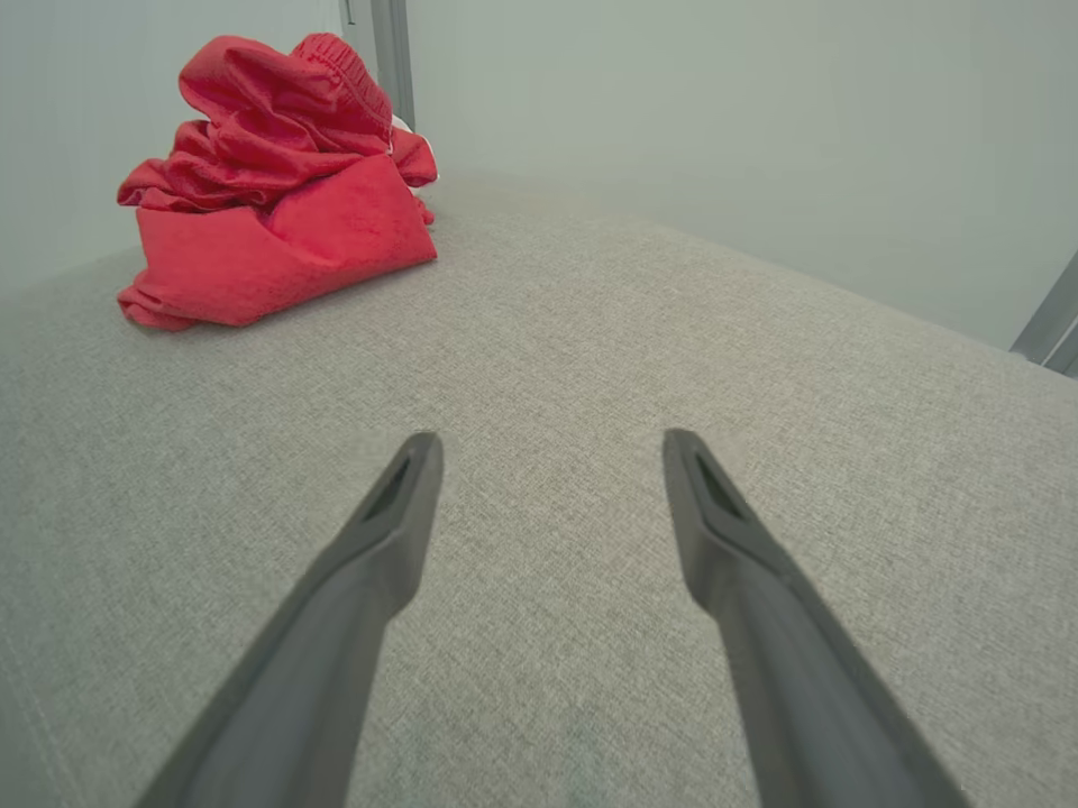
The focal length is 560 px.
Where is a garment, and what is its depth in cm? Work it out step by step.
Pixel: (284, 212)
Opposite edges: (121, 186), (436, 175)
Size in pixels = √((436 - 121)² + (186 - 175)²) = 315 px
Actual size ≈ 19.5 cm
Distance from the camera = focal length · actual size / size in pixels = 560 · 19.5 / 315 = 34.7 cm
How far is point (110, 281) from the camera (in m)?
0.36
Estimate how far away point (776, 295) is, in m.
0.37
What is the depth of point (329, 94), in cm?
31.0
